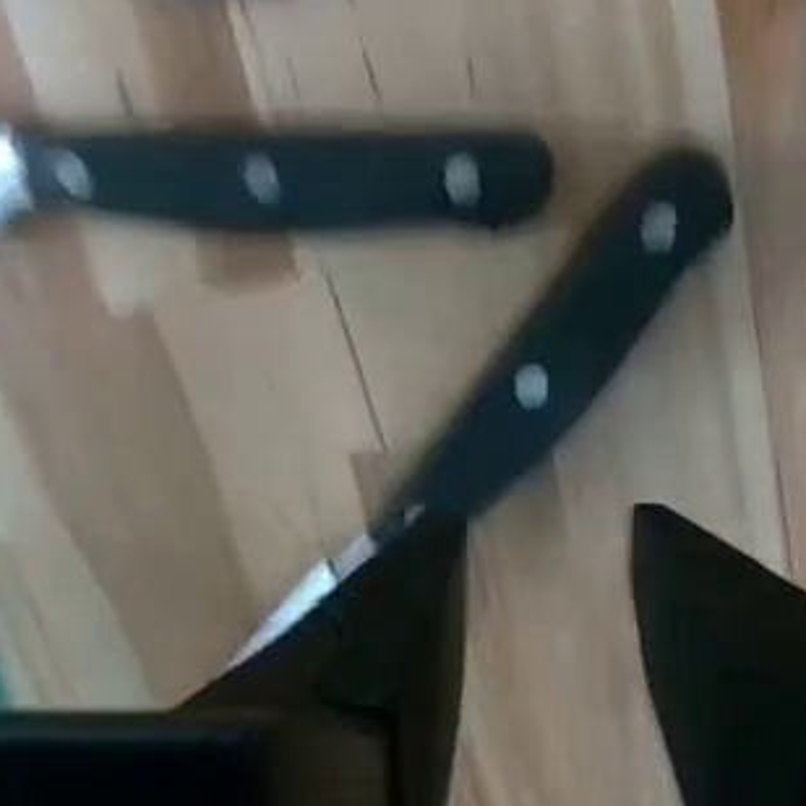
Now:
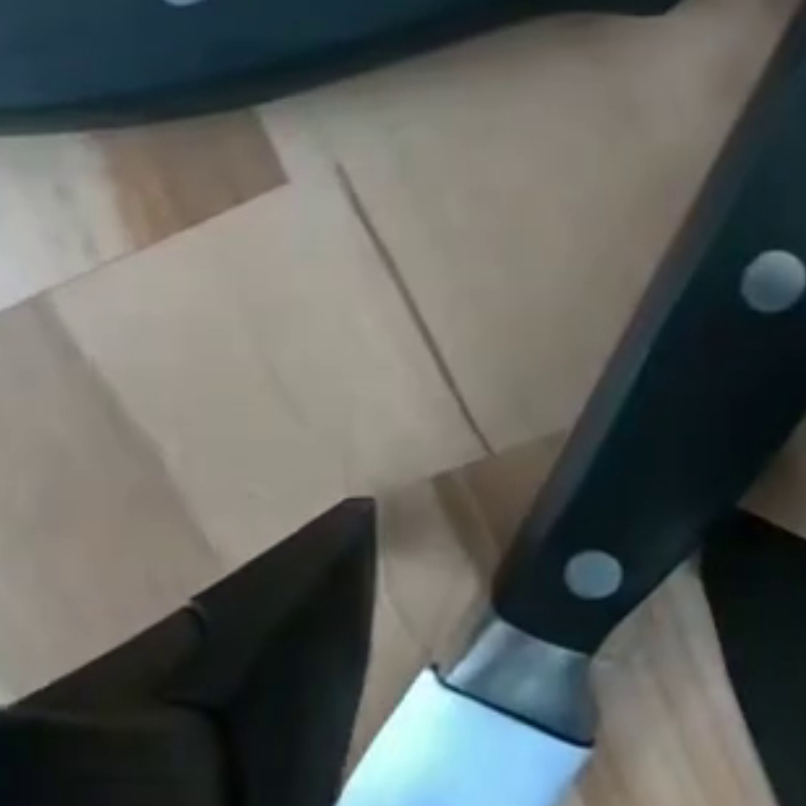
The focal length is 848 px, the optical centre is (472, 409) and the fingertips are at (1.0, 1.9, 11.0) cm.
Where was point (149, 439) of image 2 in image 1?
[191, 405]
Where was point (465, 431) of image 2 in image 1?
[373, 435]
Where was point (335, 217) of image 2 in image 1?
[321, 301]
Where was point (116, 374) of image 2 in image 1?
[182, 365]
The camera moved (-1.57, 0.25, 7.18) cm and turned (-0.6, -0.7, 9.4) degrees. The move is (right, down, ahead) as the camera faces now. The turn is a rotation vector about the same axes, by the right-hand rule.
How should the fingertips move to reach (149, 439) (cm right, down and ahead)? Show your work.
Same point in image 1: (191, 405)
Lens distortion: small
With the camera's turn undone = (191, 405) rotated by (0.6, 0.7, -9.4) degrees = (205, 441)
Disparity in x = 205 - 149 = 56 px
Pixels from centre = 205 - 472 = -267 px
Depth = (focal length * move right - pixels from centre * move ahead) / disparity = (848 * (-1.57) - (-267) * 7.18) / 56 = (-1331.36 - (-1917.06)) / 56 = 585.7 / 56 = 10.5 cm
Right of the camera = (x - centre x) * depth / focal length = (149 - 472) * 10.5 / 848 = -4.0 cm
Down from the camera = (y - centre y) * depth / focal length = (439 - 409) * 10.5 / 848 = 0.4 cm
From the fingertips = (right, down, depth) - fingertips = (-4.0, 0.4, 10.5) - (1.0, 1.9, 11.0) = (-5.0, -1.5, -0.5) cm
Between the fingers? no
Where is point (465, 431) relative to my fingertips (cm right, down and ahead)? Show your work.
Same point in image 1: (373, 435)
Lens distortion: small
With the camera's turn undone = (373, 435) rotated by (0.6, 0.7, -9.4) degrees = (388, 441)
Disparity in x = 388 - 465 = -77 px
Pixels from centre = 388 - 472 = -84 px
Depth = (focal length * move right - pixels from centre * move ahead) / disparity = (848 * (-1.57) - (-84) * 7.18) / (-77) = (-1331.36 - (-603.12)) / (-77) = -728.24 / (-77) = 9.5 cm
Right of the camera = (x - centre x) * depth / focal length = (465 - 472) * 9.5 / 848 = -0.1 cm
Down from the camera = (y - centre y) * depth / focal length = (431 - 409) * 9.5 / 848 = 0.2 cm
From the fingertips = (right, down, depth) - fingertips = (-0.1, 0.2, 9.5) - (1.0, 1.9, 11.0) = (-1.1, -1.7, -1.5) cm
Between the fingers? no
